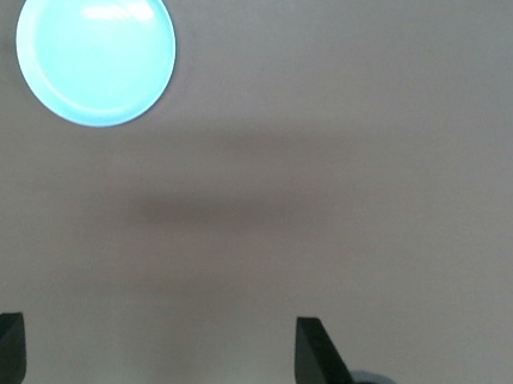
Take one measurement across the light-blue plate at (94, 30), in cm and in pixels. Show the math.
Real size ≈ 18.5 cm
Edge pixels: (17, 44), (174, 44)
Size in pixels = 174 - 17 = 157 px
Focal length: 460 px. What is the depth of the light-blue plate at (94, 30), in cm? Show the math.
Depth = focal length * real size / size in pixels = 460 * 18.5 / 157 = 54.2 cm
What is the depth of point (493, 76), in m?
0.553
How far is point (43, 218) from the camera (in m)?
0.608
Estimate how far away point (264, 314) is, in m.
0.636
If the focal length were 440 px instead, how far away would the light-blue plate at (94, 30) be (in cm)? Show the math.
Depth = focal length * real size / size in pixels = 440 * 18.5 / 157 = 51.8 cm
